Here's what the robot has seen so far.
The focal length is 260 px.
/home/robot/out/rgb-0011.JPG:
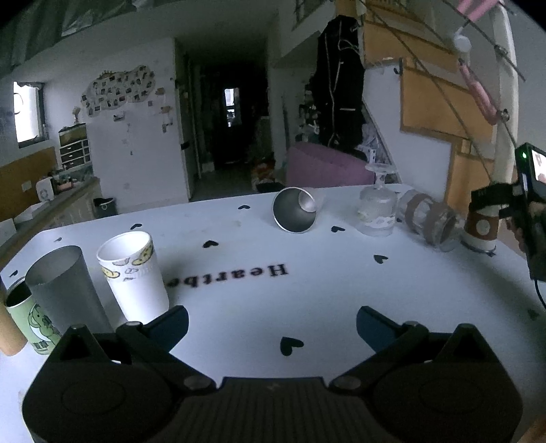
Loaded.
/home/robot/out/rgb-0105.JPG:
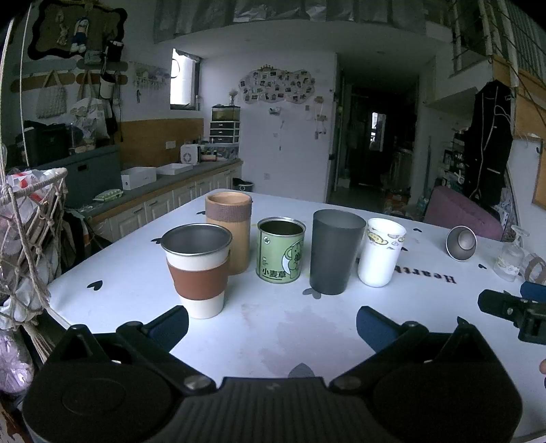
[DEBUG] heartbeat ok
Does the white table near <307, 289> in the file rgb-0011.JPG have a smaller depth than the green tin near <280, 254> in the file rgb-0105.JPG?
yes
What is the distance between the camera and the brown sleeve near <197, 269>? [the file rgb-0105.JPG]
26.7 centimeters
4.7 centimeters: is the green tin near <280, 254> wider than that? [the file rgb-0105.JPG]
yes
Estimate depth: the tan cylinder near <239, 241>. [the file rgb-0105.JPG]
38.4 centimeters
